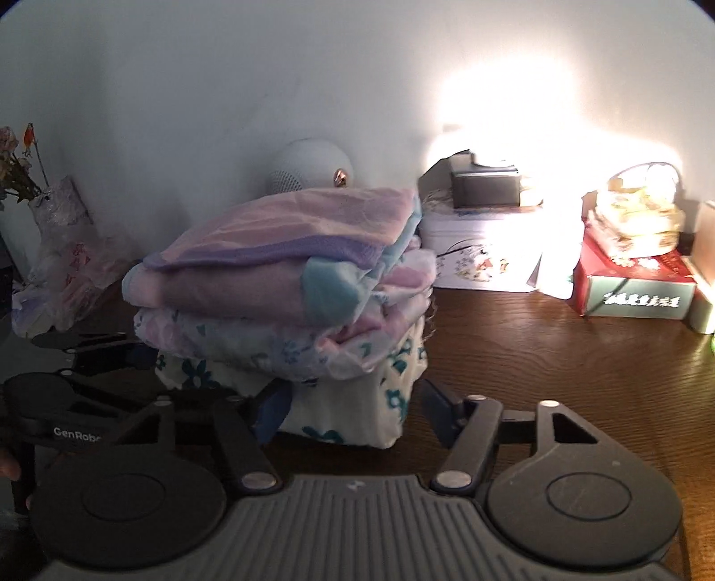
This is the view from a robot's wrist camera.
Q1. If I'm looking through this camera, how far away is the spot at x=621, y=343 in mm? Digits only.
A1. 163

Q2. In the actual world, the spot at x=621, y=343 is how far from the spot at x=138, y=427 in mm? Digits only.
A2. 244

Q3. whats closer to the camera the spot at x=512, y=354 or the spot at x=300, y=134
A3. spot at x=512, y=354

